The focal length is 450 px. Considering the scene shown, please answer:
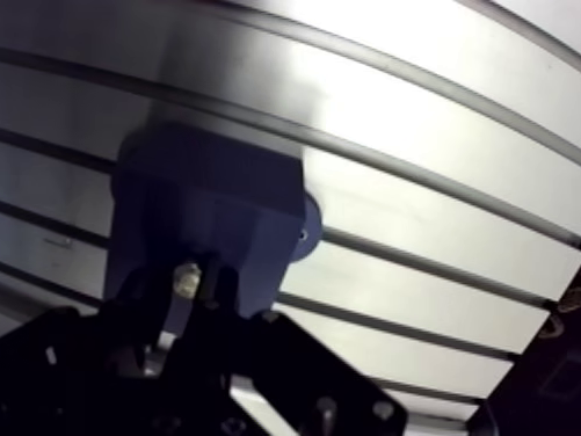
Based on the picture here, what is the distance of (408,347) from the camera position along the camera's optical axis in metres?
0.286

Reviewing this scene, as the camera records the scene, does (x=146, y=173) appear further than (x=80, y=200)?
No

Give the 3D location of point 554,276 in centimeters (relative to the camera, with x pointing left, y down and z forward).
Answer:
(-18.0, 3.8, 26.2)

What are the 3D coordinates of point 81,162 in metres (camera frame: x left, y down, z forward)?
(0.121, -0.033, 0.237)

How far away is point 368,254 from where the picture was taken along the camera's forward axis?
257mm

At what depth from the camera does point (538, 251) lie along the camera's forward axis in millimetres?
254

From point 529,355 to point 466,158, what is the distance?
1.665 m

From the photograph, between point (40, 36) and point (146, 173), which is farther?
point (40, 36)

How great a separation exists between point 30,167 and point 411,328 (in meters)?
0.267

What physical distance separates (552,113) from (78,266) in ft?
0.997

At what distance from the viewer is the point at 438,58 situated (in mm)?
207

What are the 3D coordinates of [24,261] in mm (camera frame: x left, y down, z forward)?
(180, 29, 263)

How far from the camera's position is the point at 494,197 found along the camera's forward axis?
0.247 metres

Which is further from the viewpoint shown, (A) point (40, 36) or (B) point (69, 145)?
(B) point (69, 145)

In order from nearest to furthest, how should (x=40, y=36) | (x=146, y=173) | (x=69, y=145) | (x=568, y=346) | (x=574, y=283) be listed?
(x=146, y=173), (x=40, y=36), (x=69, y=145), (x=574, y=283), (x=568, y=346)

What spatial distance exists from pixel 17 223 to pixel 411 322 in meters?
0.266

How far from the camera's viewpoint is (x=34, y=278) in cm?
27.6

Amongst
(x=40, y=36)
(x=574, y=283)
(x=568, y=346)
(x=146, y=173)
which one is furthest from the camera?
(x=568, y=346)

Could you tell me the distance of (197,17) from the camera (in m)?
0.201

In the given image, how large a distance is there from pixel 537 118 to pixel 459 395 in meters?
0.220

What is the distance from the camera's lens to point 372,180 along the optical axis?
0.776 feet

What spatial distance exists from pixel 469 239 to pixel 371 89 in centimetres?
10.7

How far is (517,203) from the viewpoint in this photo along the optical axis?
24.0 cm
